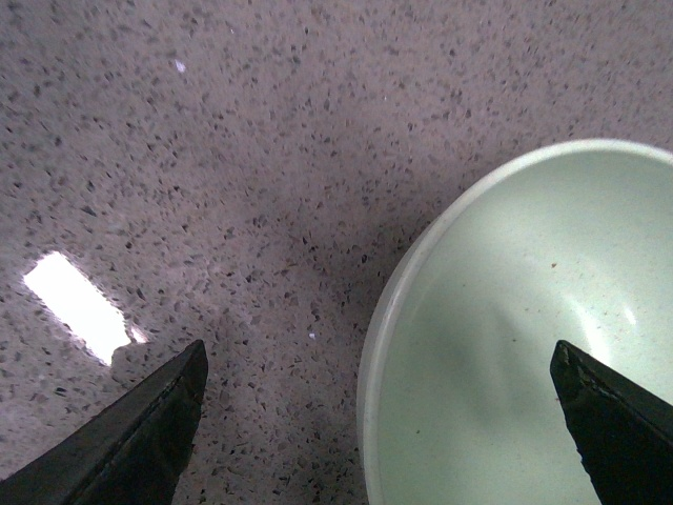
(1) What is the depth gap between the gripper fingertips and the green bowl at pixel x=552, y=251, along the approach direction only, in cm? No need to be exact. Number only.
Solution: 5
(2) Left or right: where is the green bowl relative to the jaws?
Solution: right
